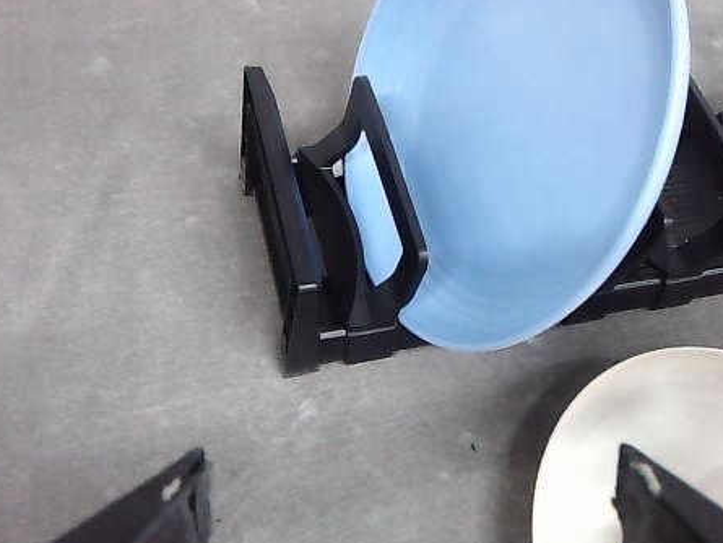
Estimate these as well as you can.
[request] How far away does point (333, 324) sit from the point where this was shot in m? Number only.
[reply] 0.345
[request] camera to point (627, 330) distance pls
Report lengths in m. Number only.
[reply] 0.395
[request] point (413, 465) further from lens than point (83, 7)
Yes or no?
[reply] no
[request] Tell me how far into the scene point (678, 371) sits, measured from the camera. Report lengths in m. Number only.
[reply] 0.357
[request] What's the 3D distance point (678, 371) to point (23, 392) in m? Number only.
[reply] 0.304
[request] What's the distance to point (569, 397) from the camera position in m? Number only.
[reply] 0.368
[request] Measure point (83, 7) to point (333, 324), straight line. Report lengths in m. Number only.
[reply] 0.260
[request] Is point (23, 392) more distant from the camera than 0.1 m? Yes or no?
[reply] yes
